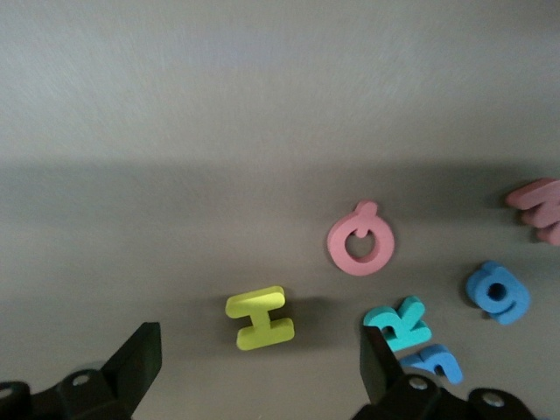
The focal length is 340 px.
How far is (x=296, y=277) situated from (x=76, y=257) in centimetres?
11.5

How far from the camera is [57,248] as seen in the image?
174 mm

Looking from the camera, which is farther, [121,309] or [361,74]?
[121,309]

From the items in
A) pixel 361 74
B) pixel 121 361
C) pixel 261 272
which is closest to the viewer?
pixel 121 361

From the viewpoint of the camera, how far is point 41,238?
17.3cm

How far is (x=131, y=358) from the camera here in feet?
0.398

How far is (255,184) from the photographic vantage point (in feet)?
0.556

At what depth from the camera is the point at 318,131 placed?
0.164m

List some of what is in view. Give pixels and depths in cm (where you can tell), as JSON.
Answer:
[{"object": "pink ring-shaped letter", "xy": [360, 246]}, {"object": "blue letter", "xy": [498, 291], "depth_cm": 18.4}]

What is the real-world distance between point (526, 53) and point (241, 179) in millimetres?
148

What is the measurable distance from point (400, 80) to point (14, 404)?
0.186m

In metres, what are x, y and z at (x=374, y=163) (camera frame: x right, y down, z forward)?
(0.046, -0.025, 0.169)

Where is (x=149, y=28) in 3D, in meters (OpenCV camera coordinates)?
(-0.060, -0.084, 0.152)

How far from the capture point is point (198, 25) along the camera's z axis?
152 millimetres

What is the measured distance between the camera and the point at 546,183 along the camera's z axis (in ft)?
0.548

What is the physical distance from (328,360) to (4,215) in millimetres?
188

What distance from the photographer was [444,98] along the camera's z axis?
6.40 inches

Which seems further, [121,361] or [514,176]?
[514,176]
